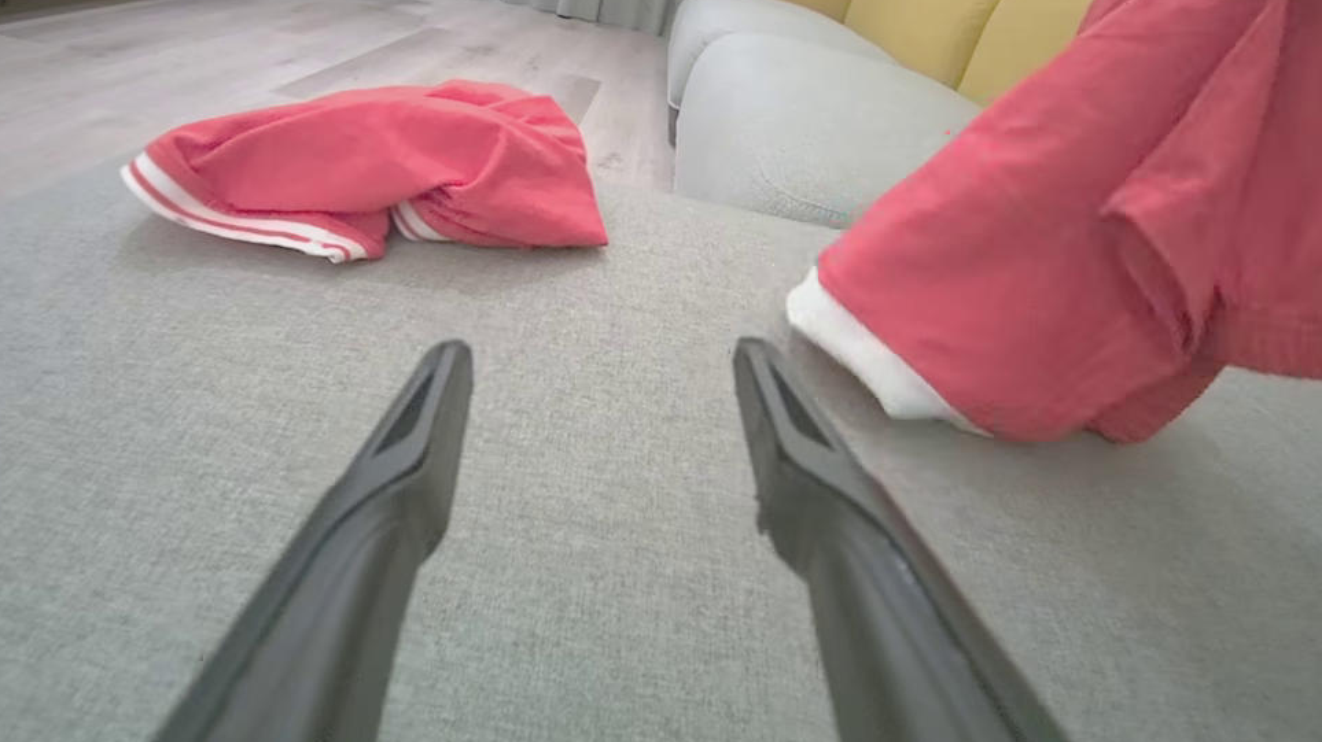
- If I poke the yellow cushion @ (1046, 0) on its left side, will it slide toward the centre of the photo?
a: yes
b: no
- b
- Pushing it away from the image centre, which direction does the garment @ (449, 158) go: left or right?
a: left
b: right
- a
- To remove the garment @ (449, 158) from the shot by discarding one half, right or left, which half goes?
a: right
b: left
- b
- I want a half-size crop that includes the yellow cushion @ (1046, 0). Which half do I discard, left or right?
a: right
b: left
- b
